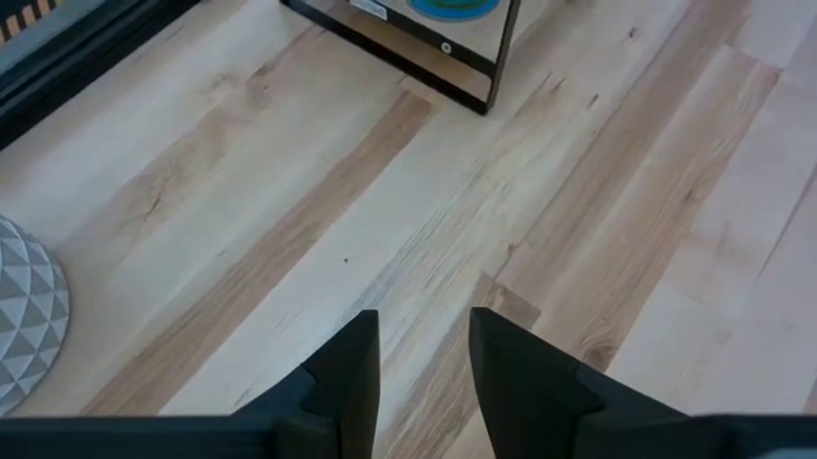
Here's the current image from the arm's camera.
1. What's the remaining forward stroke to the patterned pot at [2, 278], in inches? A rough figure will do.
4 inches.
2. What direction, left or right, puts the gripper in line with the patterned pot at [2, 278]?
Left.
